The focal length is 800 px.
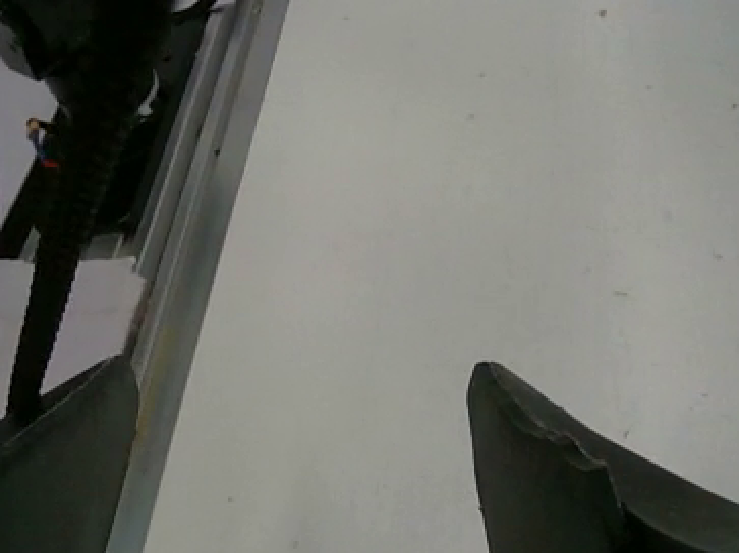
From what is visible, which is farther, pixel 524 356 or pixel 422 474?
pixel 524 356

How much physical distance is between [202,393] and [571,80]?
0.854 ft

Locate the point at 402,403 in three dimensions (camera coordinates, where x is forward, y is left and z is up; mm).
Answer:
(350, -14, -56)

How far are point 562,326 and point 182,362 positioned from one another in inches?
7.35

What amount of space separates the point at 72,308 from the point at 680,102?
13.51 inches

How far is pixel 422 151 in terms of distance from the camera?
44.1 cm

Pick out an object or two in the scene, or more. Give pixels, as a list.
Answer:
- dark ribbed strand [80,200]

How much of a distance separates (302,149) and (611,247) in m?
0.19

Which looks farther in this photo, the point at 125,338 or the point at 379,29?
the point at 379,29

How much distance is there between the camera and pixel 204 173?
48.9 cm

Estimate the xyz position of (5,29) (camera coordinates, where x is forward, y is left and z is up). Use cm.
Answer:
(42.5, 19.8, 13.4)

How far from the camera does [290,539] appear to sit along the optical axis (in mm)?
324

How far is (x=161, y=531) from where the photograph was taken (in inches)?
13.43

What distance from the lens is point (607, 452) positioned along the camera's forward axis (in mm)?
103

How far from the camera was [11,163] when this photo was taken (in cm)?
54.0

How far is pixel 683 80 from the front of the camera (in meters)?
0.42

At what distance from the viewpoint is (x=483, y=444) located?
13.8 centimetres

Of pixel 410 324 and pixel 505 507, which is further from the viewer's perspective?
pixel 410 324
